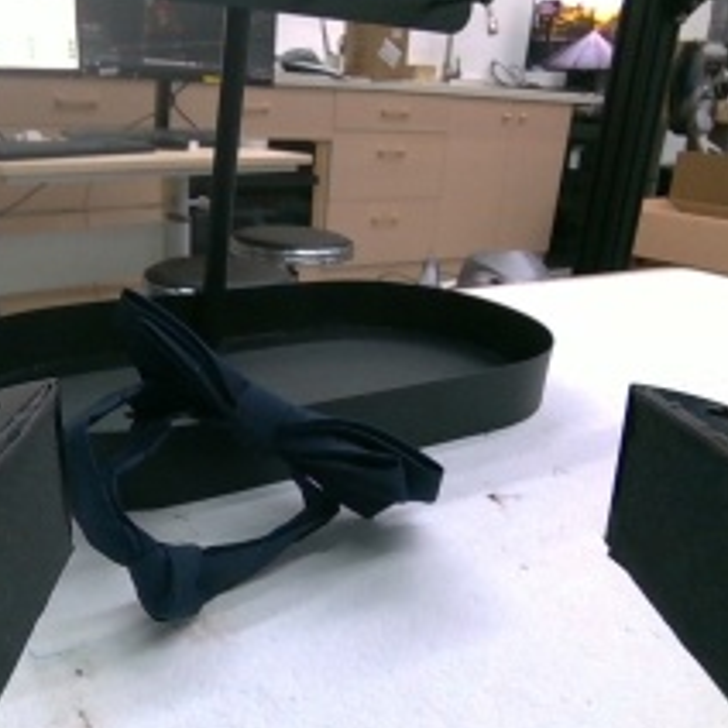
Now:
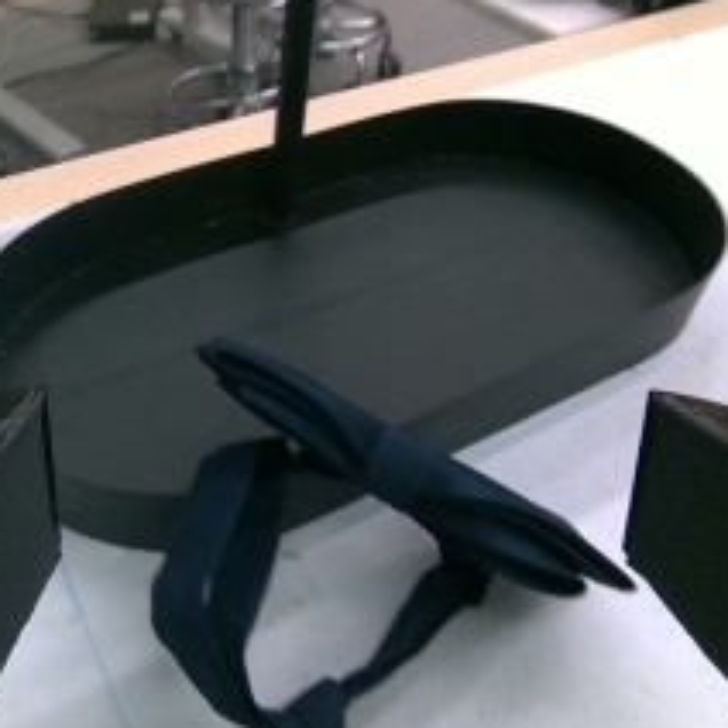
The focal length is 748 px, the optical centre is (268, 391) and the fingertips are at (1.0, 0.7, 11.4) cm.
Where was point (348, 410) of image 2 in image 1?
[226, 367]
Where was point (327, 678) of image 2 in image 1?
[195, 544]
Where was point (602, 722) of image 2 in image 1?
[437, 616]
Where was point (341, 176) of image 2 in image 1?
[262, 330]
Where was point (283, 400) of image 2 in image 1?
[174, 336]
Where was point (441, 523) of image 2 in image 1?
[293, 446]
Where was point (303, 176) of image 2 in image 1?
[231, 325]
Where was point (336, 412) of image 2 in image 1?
[216, 360]
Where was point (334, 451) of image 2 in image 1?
[212, 386]
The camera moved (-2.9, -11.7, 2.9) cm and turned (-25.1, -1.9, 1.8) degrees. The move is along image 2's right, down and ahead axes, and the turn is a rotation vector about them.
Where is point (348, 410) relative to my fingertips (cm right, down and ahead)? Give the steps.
In image 1: (226, 367)
Lens distortion: small
Without the rotation = (226, 367) rotated by (25.1, 1.9, -1.8) degrees = (241, 12)
Shift in y = 12 − 410 = -398 px
Pixels from centre = 12 − 391 = -379 px
Depth = (focal length × move down − pixels from centre × move ahead) ÷ shift = (748 × (-11.7) − (-379) × 2.9) ÷ (-398) = (-8751.6 − (-1099.1)) ÷ (-398) = -7652.5 ÷ (-398) = 19.2 cm
Right of the camera = (x − centre x) × depth ÷ focal length = (348 − 268) × 19.2 ÷ 748 = 2.1 cm
Down from the camera = (y − centre y) × depth ÷ focal length = (410 − 391) × 19.2 ÷ 748 = 0.5 cm
From the fingertips = (right, down, depth) − fingertips = (2.1, 0.5, 19.2) − (1.0, 0.7, 11.4) = (1.1, -0.2, 7.8) cm
Between the fingers? no
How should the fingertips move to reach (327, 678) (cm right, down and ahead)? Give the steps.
In image 1: (195, 544)
Lens distortion: small
Without the rotation = (195, 544) rotated by (25.1, 1.9, -1.8) degrees = (220, 213)
Shift in y = 213 − 678 = -465 px
Pixels from centre = 213 − 391 = -178 px
Depth = (focal length × move down − pixels from centre × move ahead) ÷ shift = (748 × (-11.7) − (-178) × 2.9) ÷ (-465) = (-8751.6 − (-516.2)) ÷ (-465) = -8235.4 ÷ (-465) = 17.7 cm
Right of the camera = (x − centre x) × depth ÷ focal length = (327 − 268) × 17.7 ÷ 748 = 1.4 cm
Down from the camera = (y − centre y) × depth ÷ focal length = (678 − 391) × 17.7 ÷ 748 = 6.8 cm
From the fingertips = (right, down, depth) − fingertips = (1.4, 6.8, 17.7) − (1.0, 0.7, 11.4) = (0.4, 6.1, 6.3) cm
Between the fingers? no
